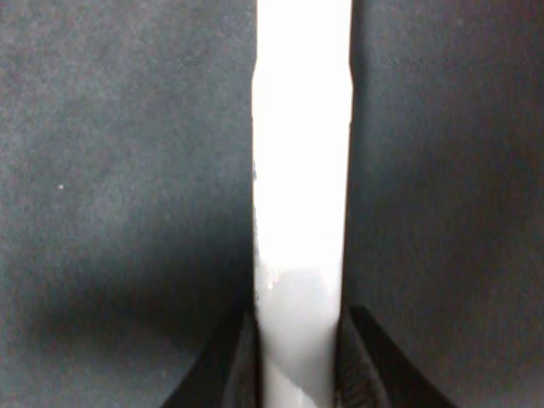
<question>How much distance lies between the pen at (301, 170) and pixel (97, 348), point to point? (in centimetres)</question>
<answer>5.8 centimetres</answer>
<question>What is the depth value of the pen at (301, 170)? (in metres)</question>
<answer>0.098 metres</answer>
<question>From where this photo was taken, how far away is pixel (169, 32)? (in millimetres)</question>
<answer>100 millimetres</answer>
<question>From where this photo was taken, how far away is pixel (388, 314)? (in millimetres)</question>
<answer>121 millimetres</answer>
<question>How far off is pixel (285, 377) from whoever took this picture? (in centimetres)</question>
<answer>10.9 centimetres</answer>
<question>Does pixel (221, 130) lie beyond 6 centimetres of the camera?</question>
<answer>yes</answer>
